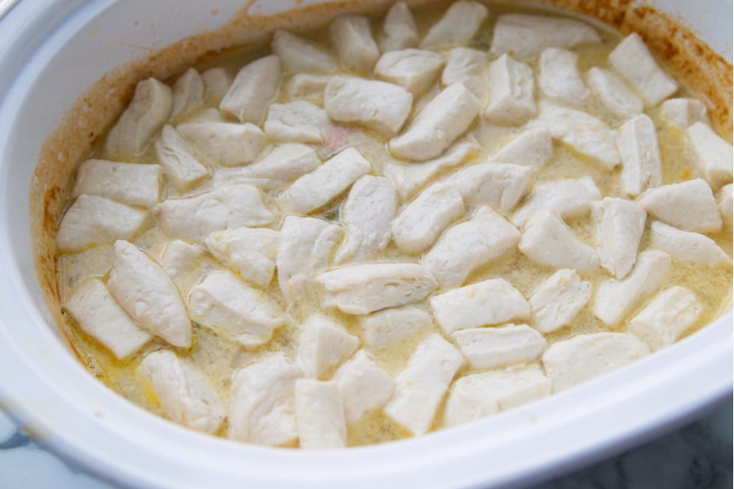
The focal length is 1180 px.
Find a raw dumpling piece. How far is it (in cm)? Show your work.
Pixel: (375, 286)
Edge pixels: (324, 290), (435, 281)
Span in the image = √((435 - 324)² + (290 - 281)²) = 111 px
Real span ≈ 4.2 cm
Depth = focal length · real span / span in the image = 1180 · 4.2 / 111 = 44.6 cm
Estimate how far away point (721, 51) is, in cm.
50.6
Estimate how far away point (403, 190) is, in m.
0.483
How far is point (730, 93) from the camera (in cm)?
50.7
